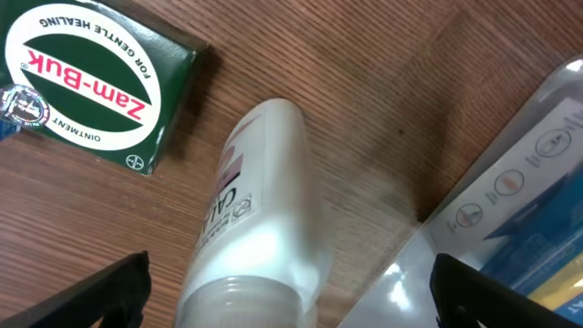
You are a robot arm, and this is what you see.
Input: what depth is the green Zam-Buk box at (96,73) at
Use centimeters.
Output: 11.1
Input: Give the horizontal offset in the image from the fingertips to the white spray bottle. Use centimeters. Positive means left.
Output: +0.6
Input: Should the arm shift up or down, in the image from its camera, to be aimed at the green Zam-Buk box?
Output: up
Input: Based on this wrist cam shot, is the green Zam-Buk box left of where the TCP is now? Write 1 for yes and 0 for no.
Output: 1
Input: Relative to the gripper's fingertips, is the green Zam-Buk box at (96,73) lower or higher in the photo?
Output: higher
